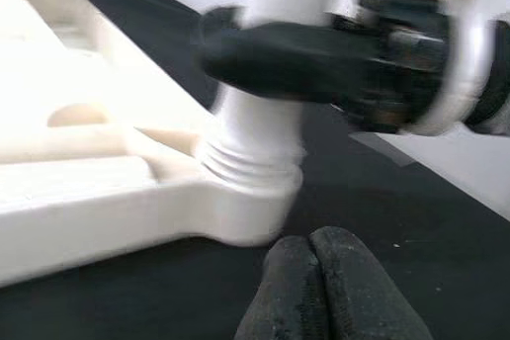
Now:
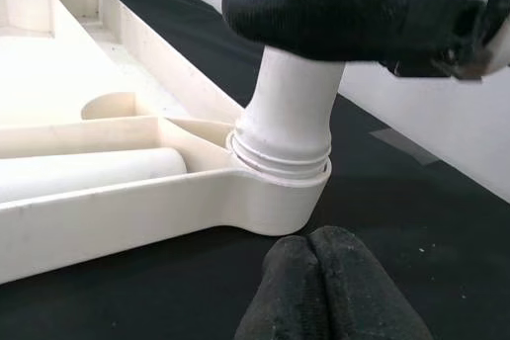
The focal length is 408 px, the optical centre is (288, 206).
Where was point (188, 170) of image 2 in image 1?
[154, 179]
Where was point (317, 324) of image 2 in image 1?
on the gripper
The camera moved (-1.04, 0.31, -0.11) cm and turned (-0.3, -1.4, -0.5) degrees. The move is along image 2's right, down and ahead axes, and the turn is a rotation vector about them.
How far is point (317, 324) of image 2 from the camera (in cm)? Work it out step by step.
In image 1: it moves with the camera, so can't triangulate
Estimated depth ≈ 6.6 cm
